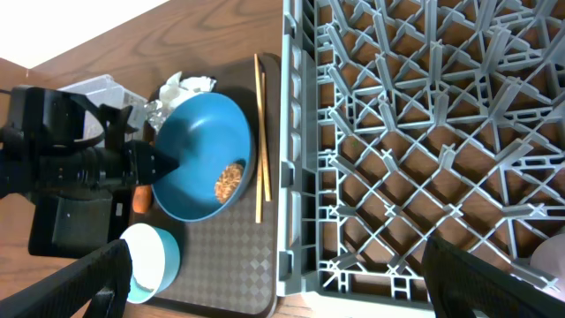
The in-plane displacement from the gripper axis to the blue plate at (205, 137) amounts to 13.2 centimetres left and 10.4 centimetres down.
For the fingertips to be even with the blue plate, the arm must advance 39.5 centimetres.
